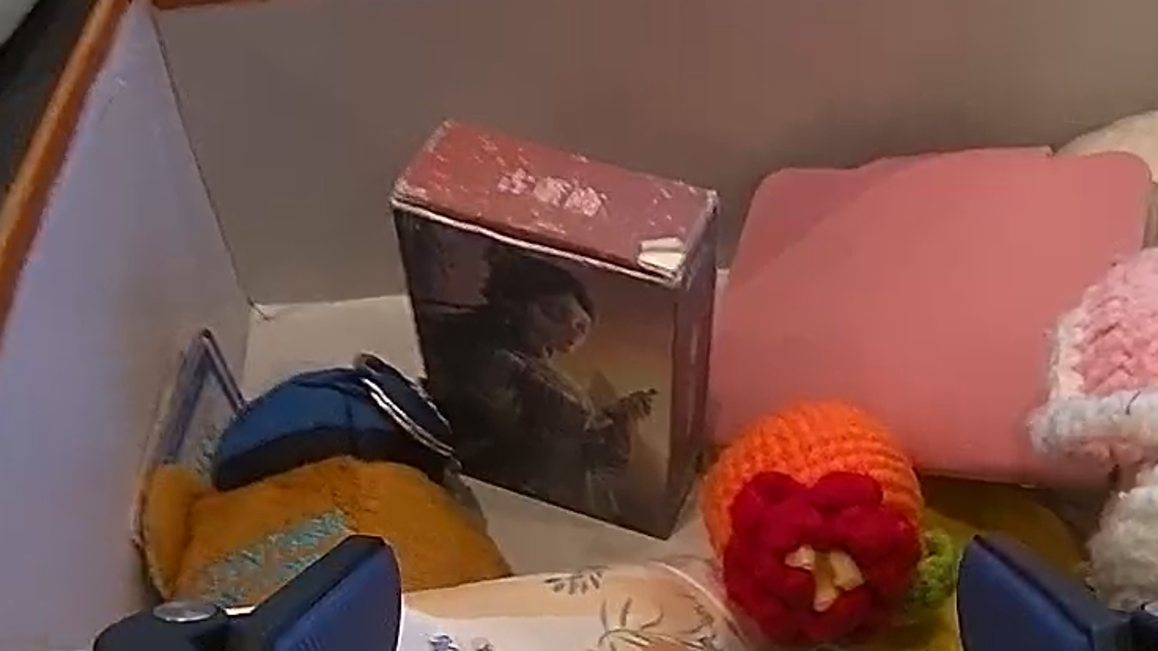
Given the pink pouch and the red carton at (562, 280), return the one farther from the camera.
the pink pouch

I'm about to grab the red carton at (562, 280). How wide is it, in centimeters?
5.8 centimeters

I'm wondering how far the pink pouch at (911, 286) is from the red carton at (562, 280). Give it in centimeters.
7.8 centimeters

